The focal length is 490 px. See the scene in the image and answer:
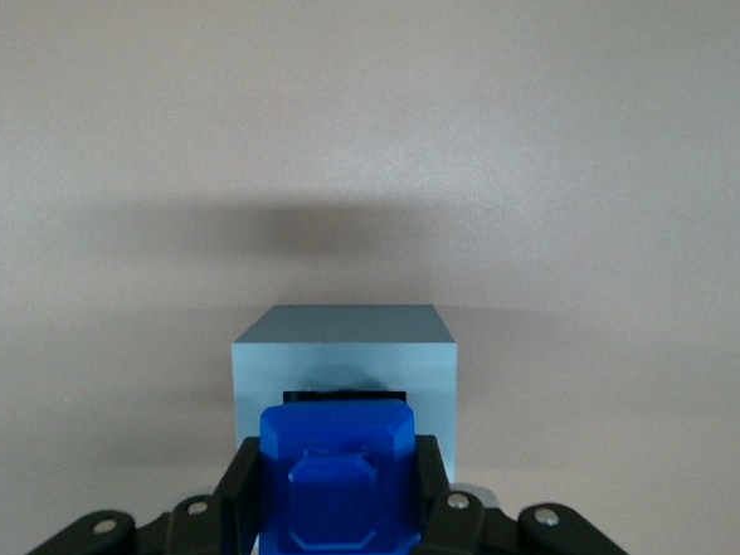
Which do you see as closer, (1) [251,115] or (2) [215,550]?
(2) [215,550]

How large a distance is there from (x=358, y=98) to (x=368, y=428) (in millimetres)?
186

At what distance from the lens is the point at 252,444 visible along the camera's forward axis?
136mm

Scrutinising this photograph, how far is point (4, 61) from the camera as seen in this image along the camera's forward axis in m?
0.26

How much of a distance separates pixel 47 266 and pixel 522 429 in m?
0.29

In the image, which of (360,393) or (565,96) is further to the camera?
(565,96)

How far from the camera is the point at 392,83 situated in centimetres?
25.8

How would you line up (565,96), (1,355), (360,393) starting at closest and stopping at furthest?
(360,393) → (565,96) → (1,355)

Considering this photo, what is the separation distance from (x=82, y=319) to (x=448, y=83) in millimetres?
243

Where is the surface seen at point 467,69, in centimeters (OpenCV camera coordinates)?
(5.2, -11.0, 25.7)

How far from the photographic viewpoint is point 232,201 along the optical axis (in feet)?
0.88

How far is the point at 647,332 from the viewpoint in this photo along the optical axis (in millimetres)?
275

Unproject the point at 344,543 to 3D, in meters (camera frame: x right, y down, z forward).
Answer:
(-0.007, 0.071, 0.128)

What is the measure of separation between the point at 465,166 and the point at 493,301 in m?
0.08

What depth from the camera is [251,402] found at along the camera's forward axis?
0.20 metres

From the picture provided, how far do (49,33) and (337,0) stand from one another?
15.3 centimetres

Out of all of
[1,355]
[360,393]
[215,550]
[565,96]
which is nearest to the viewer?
[215,550]

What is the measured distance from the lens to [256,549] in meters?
0.28

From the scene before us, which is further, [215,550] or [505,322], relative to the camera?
[505,322]

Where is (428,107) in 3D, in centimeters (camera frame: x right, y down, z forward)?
(3.1, -9.1, 26.0)

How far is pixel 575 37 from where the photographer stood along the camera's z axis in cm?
25.4

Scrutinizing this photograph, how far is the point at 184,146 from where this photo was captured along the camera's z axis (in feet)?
0.86

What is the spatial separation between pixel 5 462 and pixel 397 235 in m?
0.27
